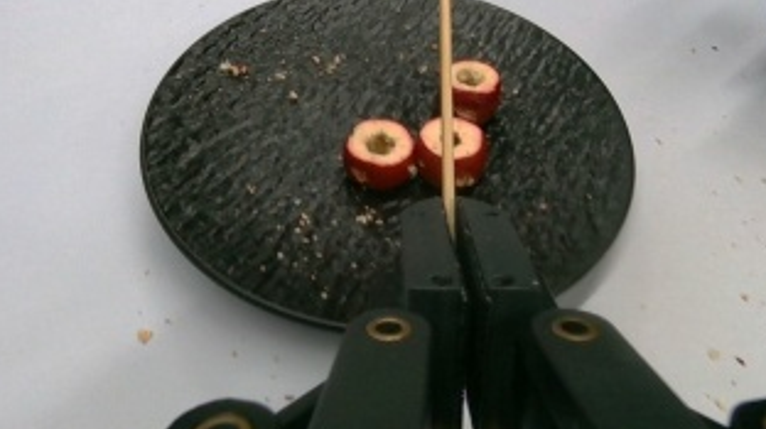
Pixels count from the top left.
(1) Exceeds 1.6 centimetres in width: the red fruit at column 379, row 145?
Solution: yes
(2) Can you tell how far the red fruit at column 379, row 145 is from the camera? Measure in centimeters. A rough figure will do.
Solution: 22
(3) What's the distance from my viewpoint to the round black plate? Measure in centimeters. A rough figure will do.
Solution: 20
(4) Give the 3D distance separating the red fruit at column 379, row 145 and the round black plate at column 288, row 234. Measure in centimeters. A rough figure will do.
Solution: 5
